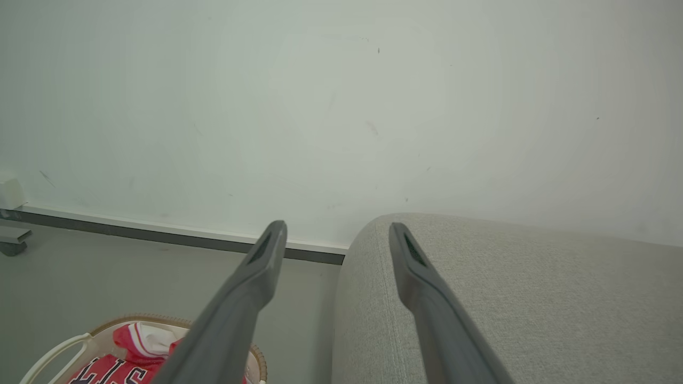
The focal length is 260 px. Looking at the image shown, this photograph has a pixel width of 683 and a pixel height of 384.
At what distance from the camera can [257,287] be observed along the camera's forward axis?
0.079 m

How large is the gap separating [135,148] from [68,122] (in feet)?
0.577

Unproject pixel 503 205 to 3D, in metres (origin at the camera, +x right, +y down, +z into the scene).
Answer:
(0.453, -0.020, 0.711)

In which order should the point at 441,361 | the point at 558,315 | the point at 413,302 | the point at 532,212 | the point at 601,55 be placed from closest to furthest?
the point at 441,361
the point at 413,302
the point at 558,315
the point at 601,55
the point at 532,212

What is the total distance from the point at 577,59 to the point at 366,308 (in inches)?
27.26

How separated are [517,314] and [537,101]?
1.798 ft

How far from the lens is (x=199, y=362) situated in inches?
2.15

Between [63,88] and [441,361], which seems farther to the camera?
[63,88]

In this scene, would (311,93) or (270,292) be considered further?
(311,93)

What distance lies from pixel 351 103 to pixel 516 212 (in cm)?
54.6

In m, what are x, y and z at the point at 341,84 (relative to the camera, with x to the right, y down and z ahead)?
(0.004, -0.285, 0.576)

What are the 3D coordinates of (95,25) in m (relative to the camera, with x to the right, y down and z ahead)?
(-0.526, -0.405, 0.524)

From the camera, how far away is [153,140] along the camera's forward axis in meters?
0.647

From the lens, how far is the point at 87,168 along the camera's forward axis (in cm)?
68.8

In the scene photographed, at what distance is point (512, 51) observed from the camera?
20.90 inches

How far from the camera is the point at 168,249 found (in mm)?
782

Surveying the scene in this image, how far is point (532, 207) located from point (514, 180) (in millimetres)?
115

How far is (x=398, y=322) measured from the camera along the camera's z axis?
0.279 meters

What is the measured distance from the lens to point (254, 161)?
0.669 m

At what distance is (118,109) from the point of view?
61.1 centimetres

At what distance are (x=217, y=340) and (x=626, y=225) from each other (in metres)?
1.113

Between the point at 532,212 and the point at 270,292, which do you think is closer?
the point at 270,292

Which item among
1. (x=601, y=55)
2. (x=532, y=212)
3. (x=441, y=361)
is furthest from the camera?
(x=532, y=212)
